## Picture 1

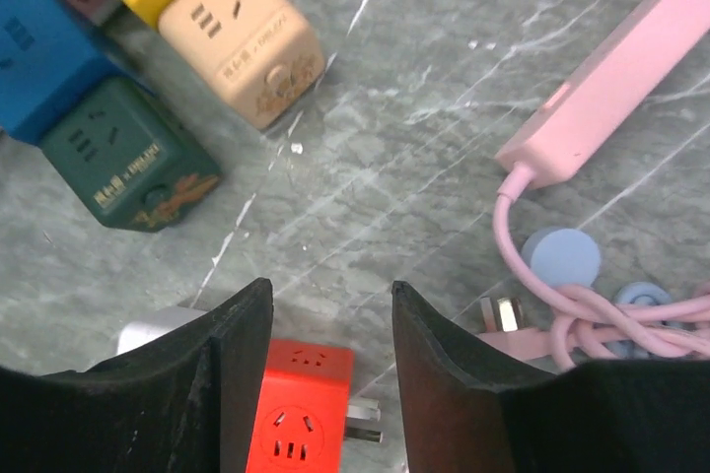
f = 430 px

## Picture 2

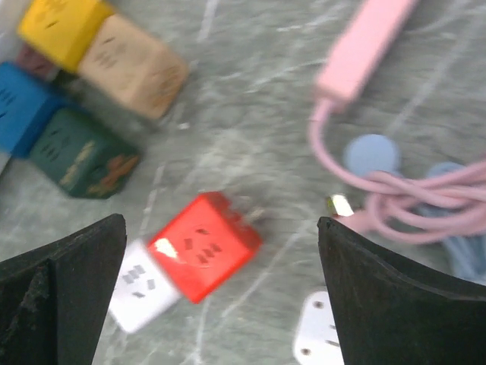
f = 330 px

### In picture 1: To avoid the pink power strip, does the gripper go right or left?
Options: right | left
left

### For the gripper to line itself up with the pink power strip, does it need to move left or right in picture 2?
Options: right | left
right

